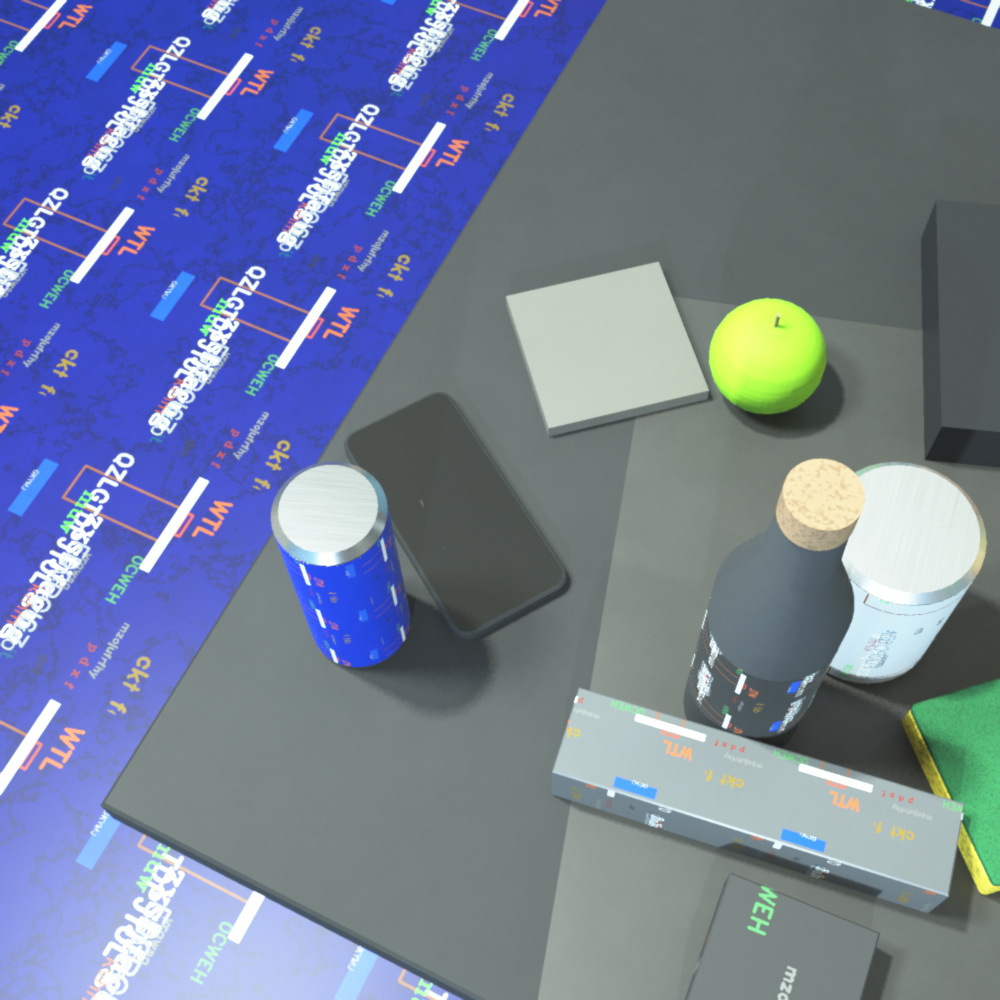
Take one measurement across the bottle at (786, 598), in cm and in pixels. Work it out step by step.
Real size ≈ 5.9 cm
Opposite edges: (716, 577), (852, 618)
Size in pixels = √((852 − 716)² + (618 − 577)²) = 142 px
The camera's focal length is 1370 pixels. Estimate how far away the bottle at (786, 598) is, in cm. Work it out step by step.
Depth = focal length × real size / size in pixels = 1370 × 5.9 / 142 = 56.9 cm
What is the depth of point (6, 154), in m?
2.037
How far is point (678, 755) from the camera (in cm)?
65.9
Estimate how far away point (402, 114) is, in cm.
205.5
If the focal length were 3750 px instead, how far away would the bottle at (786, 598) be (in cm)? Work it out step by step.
Depth = focal length × real size / size in pixels = 3750 × 5.9 / 142 = 155.8 cm
